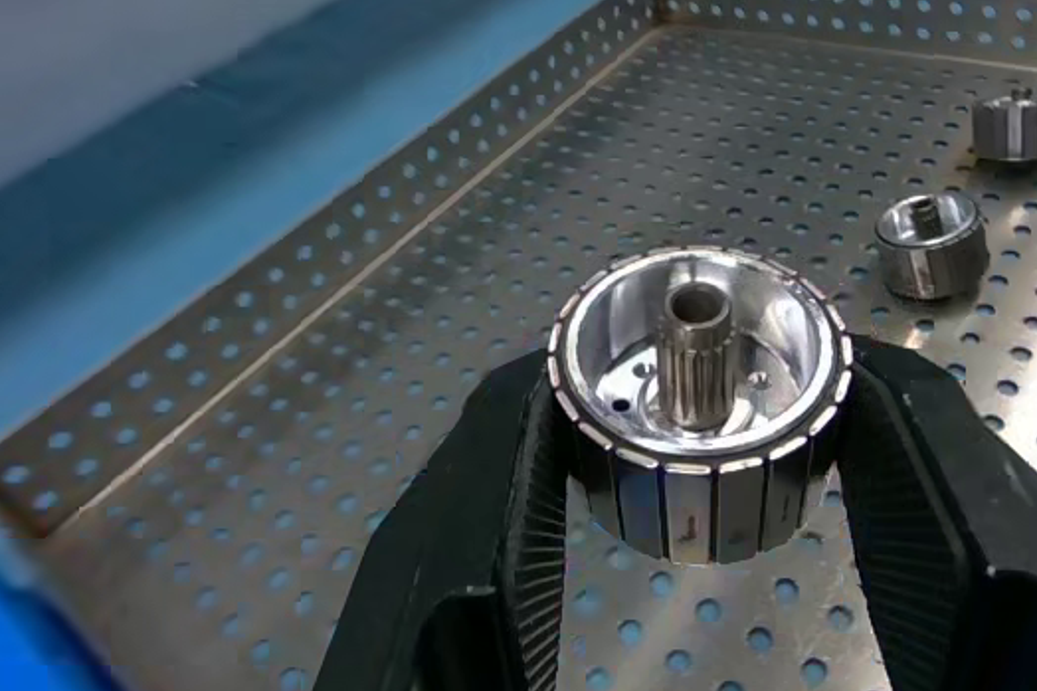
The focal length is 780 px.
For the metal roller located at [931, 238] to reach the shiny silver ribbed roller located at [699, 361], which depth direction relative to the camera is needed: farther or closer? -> Closer.
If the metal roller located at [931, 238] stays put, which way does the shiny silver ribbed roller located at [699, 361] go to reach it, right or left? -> Right.
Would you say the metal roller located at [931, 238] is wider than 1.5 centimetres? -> Yes.
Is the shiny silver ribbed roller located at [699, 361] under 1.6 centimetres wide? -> No.
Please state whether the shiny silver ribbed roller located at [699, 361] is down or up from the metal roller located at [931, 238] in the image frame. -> Down.
